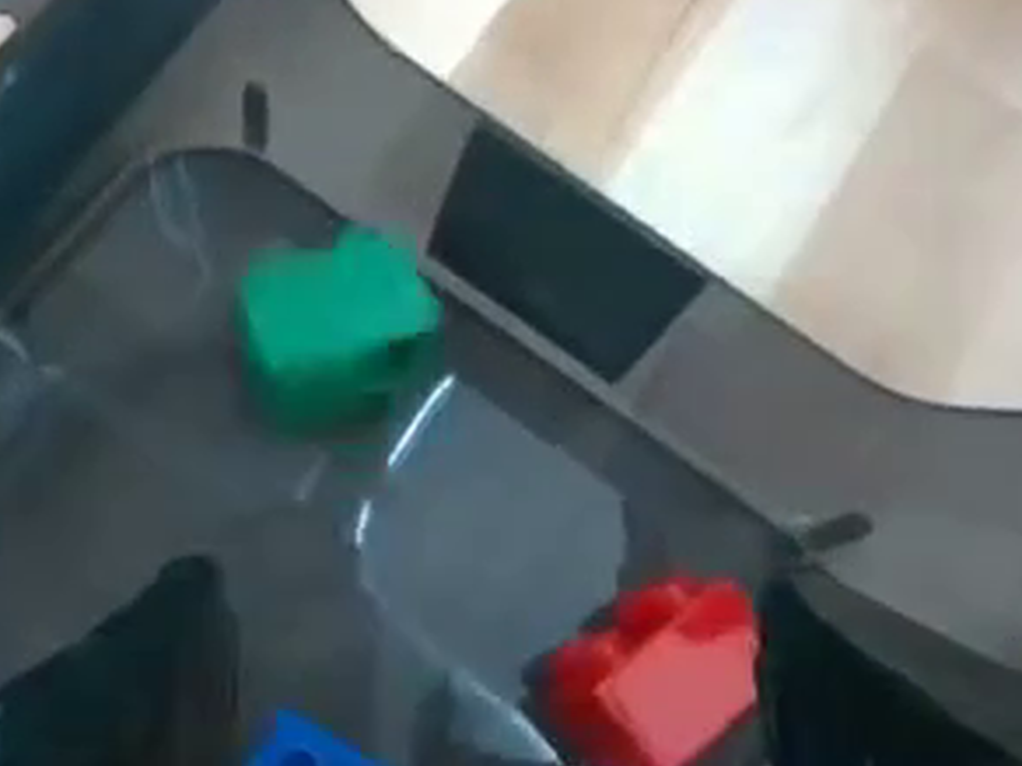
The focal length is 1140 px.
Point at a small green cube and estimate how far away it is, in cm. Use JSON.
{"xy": [337, 302], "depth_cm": 19.7}
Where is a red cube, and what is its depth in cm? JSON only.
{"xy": [649, 680], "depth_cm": 18.9}
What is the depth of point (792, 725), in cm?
9.5
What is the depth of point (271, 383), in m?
0.20
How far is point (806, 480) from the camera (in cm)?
21.6
